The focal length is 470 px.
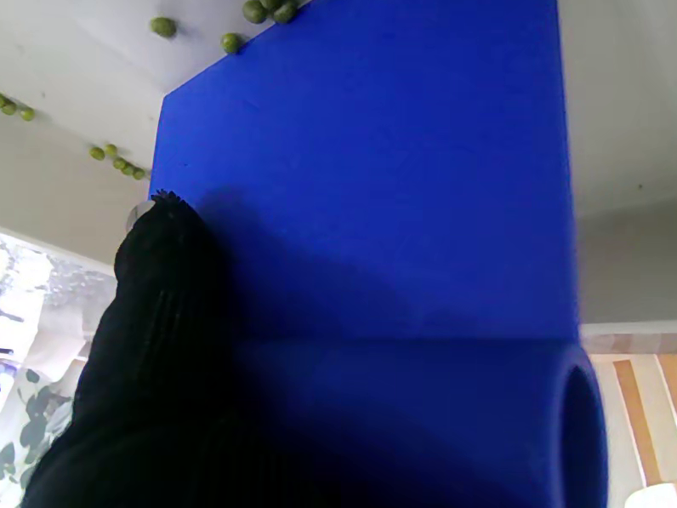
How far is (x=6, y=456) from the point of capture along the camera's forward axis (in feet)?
3.140

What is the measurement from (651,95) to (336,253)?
0.318 ft

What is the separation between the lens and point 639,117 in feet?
0.435

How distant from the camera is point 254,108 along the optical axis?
0.113m

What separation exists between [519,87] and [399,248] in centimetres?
2.9

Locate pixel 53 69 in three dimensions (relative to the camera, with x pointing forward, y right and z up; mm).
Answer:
(142, -90, 58)

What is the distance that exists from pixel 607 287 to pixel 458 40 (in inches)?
5.22

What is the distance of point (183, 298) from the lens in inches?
3.16

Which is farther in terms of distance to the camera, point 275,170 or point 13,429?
point 13,429

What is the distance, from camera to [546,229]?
0.063 meters

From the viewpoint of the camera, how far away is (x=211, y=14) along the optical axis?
0.117 metres

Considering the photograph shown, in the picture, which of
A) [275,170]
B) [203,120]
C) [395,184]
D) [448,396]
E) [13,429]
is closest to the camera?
[448,396]

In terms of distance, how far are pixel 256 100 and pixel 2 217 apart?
0.126 meters

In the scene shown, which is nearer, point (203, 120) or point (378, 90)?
point (378, 90)

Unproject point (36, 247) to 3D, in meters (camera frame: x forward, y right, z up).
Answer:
(0.183, -0.125, 0.003)

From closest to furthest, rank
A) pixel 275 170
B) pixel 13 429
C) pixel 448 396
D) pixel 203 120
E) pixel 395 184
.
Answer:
pixel 448 396
pixel 395 184
pixel 275 170
pixel 203 120
pixel 13 429

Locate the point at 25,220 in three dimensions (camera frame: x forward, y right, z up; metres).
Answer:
(0.175, -0.124, 0.013)

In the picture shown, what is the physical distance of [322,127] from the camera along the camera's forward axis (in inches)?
3.75

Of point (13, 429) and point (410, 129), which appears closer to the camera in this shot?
point (410, 129)

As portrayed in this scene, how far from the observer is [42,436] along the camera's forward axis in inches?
38.12

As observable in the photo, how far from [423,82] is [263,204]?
40 mm

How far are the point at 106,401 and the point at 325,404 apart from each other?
31 millimetres

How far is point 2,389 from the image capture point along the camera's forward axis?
3.406 feet
